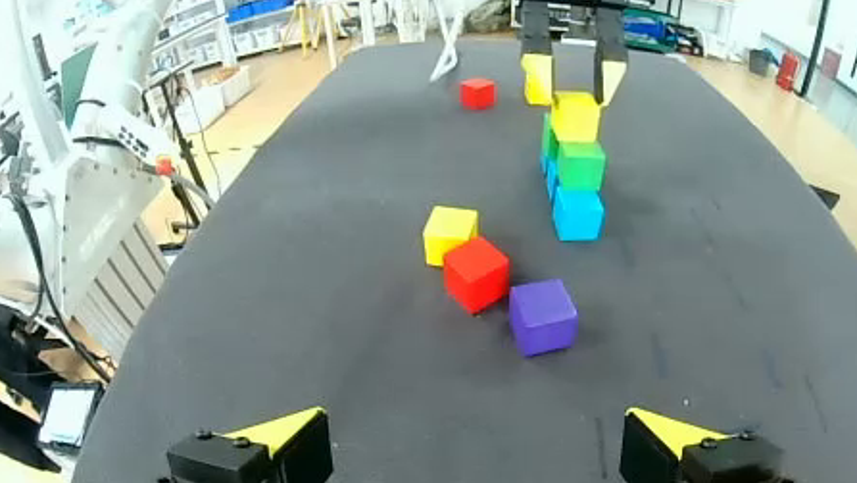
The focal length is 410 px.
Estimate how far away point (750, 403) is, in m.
0.20
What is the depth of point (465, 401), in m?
0.21
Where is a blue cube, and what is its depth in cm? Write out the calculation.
Location: (579, 210)
Endpoints: (554, 214), (604, 214)
Apparent size = 604 − 554 = 50 px
Physical size ≈ 3.7 cm
Distance from the camera = focal length × physical size / apparent size = 410 × 3.7 / 50 = 30.3 cm
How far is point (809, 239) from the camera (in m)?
0.31
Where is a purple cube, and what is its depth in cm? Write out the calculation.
Location: (540, 306)
Endpoints: (536, 283), (550, 351)
Apparent size = √((550 − 536)² + (351 − 283)²) = 69 px
Physical size ≈ 3.9 cm
Distance from the camera = focal length × physical size / apparent size = 410 × 3.9 / 69 = 23.2 cm
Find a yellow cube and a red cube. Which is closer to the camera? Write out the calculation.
Yellow cube: at (450, 228), depth ≈ 26.5 cm
Red cube: at (475, 266), depth ≈ 24.0 cm
Depths: 24.0 < 26.5
Closer to the camera: red cube
